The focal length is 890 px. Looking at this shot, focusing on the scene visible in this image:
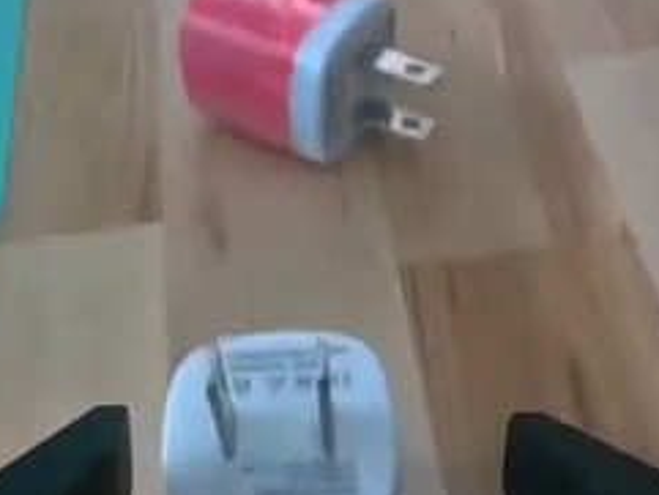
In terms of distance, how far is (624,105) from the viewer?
19.6 centimetres

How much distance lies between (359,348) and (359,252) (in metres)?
0.06

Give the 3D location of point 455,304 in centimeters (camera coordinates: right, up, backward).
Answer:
(2.3, -1.1, -16.7)

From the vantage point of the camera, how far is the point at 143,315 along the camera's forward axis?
16.8 cm

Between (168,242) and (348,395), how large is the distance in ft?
0.24

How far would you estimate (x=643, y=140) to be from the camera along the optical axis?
190 mm

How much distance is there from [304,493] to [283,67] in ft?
0.30

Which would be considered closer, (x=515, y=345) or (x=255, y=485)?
(x=255, y=485)

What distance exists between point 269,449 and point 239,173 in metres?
0.09

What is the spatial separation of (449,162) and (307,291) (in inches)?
1.69

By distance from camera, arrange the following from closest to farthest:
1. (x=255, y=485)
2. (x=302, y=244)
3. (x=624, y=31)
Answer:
1. (x=255, y=485)
2. (x=302, y=244)
3. (x=624, y=31)

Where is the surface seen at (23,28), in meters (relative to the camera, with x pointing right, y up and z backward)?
(-0.080, 0.057, -0.227)

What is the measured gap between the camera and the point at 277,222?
0.594ft

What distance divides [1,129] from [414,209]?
91mm

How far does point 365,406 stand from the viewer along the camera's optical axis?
116 mm

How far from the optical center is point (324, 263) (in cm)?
17.4

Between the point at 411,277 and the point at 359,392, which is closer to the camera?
the point at 359,392

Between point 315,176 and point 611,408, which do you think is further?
point 315,176

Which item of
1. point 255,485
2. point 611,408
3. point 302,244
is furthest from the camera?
point 302,244

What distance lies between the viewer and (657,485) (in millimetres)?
85

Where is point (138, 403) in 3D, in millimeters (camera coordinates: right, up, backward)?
(-35, -28, -157)

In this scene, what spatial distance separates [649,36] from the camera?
0.21 metres

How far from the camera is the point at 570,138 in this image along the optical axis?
0.626ft
